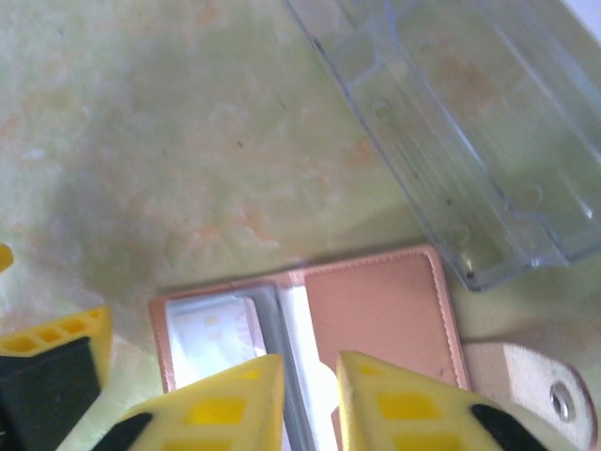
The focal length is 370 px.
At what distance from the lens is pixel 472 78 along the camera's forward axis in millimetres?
144

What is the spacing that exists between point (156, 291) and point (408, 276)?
5.73 inches

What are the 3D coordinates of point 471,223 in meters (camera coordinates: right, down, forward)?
(0.067, -0.001, 0.144)

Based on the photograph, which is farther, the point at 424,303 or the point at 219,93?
the point at 219,93

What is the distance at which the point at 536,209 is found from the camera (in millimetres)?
134

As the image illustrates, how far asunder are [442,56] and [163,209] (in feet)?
0.540

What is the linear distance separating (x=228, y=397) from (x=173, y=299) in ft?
0.491

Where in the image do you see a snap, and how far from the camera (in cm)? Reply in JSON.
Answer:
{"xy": [535, 390], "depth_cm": 13.0}

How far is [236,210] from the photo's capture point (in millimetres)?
192

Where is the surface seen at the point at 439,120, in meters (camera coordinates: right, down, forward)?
(0.056, -0.043, 0.150)

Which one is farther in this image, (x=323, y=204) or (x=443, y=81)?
(x=323, y=204)

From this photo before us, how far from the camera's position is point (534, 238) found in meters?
0.135

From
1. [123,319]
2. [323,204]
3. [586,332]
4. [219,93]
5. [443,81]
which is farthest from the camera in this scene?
[123,319]

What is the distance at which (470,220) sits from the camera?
5.67 inches

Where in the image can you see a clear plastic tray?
(470, 122)

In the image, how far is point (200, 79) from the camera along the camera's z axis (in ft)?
0.668

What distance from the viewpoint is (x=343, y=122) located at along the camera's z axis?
167mm

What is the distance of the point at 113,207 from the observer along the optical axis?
0.762ft

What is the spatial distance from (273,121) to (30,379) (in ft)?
0.495

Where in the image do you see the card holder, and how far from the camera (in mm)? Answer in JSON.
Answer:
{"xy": [380, 310], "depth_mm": 159}
